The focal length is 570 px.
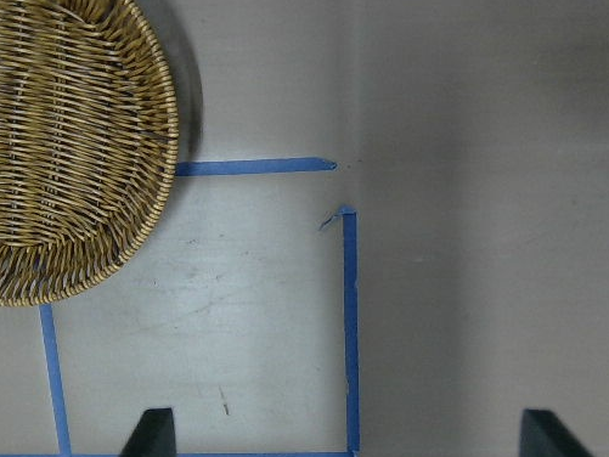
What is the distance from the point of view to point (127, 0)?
1.147ft

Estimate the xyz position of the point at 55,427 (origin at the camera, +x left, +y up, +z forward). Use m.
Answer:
(0.206, -0.165, 0.464)

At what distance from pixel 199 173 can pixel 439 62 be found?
0.185m

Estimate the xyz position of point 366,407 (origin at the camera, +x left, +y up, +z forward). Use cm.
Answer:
(-4.9, -14.3, 45.1)

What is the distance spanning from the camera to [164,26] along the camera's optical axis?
391 millimetres

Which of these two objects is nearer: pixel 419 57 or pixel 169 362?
pixel 419 57

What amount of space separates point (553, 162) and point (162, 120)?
0.273 metres

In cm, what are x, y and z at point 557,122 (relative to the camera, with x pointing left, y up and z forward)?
(-17.5, 7.4, 39.8)

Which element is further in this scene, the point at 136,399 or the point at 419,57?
the point at 136,399

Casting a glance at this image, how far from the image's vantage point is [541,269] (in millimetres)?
422

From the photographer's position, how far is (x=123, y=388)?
454mm

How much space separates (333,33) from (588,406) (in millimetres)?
345

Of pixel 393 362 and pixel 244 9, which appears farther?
pixel 393 362

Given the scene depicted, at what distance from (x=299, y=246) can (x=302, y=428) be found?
15.2 centimetres

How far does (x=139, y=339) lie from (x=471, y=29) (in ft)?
1.094

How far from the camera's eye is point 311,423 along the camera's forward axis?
455 mm

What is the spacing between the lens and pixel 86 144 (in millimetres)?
404

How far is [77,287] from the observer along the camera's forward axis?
1.289ft

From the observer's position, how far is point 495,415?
449 millimetres

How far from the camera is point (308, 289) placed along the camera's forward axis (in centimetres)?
43.1

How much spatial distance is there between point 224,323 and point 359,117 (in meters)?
0.186
